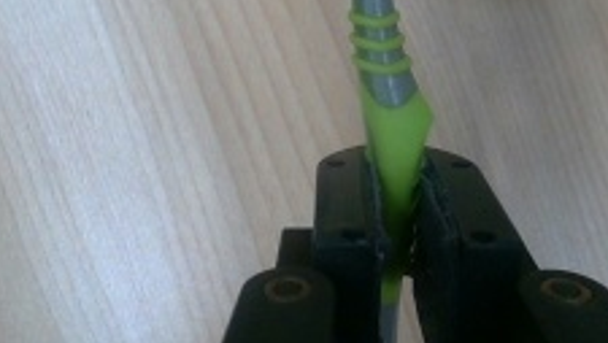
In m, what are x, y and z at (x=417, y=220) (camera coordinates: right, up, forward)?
(0.019, -0.008, 0.099)

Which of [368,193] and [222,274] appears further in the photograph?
[222,274]

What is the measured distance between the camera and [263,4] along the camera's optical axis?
0.18 metres

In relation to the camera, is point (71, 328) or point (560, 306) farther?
point (71, 328)

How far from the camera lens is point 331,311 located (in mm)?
69

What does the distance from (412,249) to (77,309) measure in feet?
0.39

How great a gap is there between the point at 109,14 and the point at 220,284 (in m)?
0.09

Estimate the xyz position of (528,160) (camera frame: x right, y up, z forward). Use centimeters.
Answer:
(7.1, 0.3, 18.2)

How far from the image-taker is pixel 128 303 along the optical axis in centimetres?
18.0

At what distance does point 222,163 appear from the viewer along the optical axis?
7.05 inches

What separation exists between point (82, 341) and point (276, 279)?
128 millimetres

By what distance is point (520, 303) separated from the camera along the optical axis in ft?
0.23

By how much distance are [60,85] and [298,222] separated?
0.267ft

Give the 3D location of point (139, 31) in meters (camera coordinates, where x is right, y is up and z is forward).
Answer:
(-0.049, 0.042, 0.176)

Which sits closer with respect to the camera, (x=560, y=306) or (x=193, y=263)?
(x=560, y=306)

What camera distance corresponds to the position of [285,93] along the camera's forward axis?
17.9cm

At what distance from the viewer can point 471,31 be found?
18.0cm

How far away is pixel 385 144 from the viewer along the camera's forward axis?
0.10m

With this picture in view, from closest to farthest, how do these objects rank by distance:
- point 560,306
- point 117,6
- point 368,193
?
point 560,306
point 368,193
point 117,6

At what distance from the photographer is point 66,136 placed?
177 millimetres

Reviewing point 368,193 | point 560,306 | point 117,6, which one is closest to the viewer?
point 560,306

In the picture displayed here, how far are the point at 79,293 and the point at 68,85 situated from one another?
0.06 m

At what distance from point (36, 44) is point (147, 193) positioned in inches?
2.13
